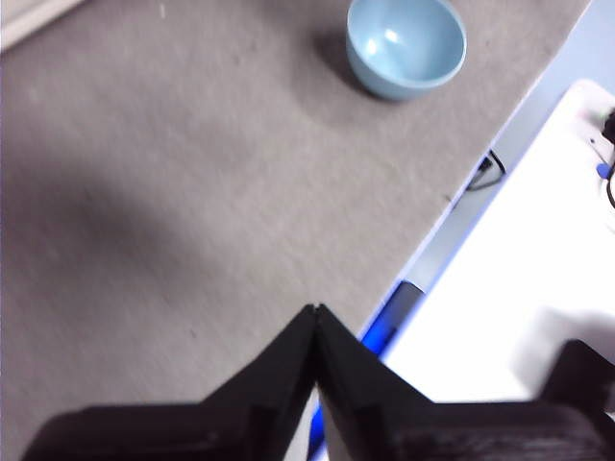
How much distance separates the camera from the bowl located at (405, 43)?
Approx. 47.7 cm
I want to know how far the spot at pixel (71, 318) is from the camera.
Approx. 34.2 cm
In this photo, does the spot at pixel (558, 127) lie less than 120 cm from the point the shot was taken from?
Yes
